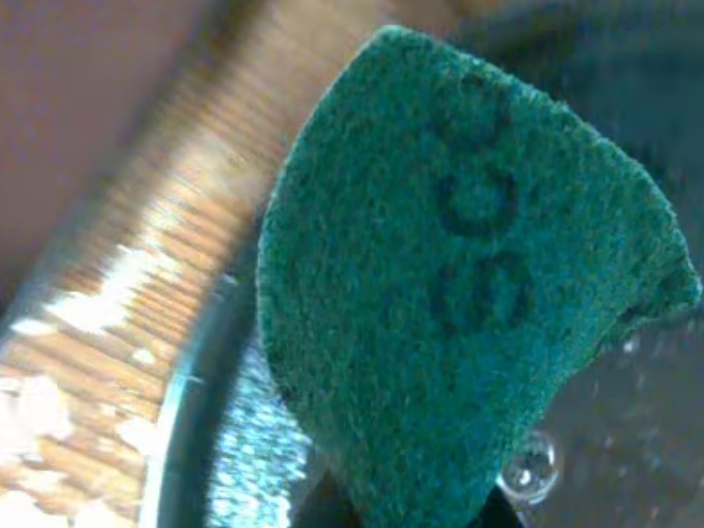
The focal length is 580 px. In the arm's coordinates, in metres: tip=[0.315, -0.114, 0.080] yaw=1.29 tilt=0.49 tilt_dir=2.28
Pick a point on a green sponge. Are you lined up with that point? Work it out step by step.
Green sponge: at (475, 253)
Where the gripper would land: (399, 468)
Offset right in the picture ≈ 0.001 m
Offset up in the picture ≈ 0.036 m
Picture right, in the arm's axes = (cos(yaw), sin(yaw)) = (cos(1.29), sin(1.29)) = (0.277, 0.961)
Picture up, in the arm's axes = (-sin(yaw), cos(yaw)) = (-0.961, 0.277)
Move = offset right · picture right + offset up · picture up = 0.001 · (0.277, 0.961) + 0.036 · (-0.961, 0.277) = (-0.034, 0.011) m
New position = tip + move = (0.315, -0.114) + (-0.034, 0.011) = (0.281, -0.103) m
Length of the move = √((-0.034)² + 0.011²) = 0.036 m
Lined up (within 0.02 m)? 0.036 ≥ 0.02, so no
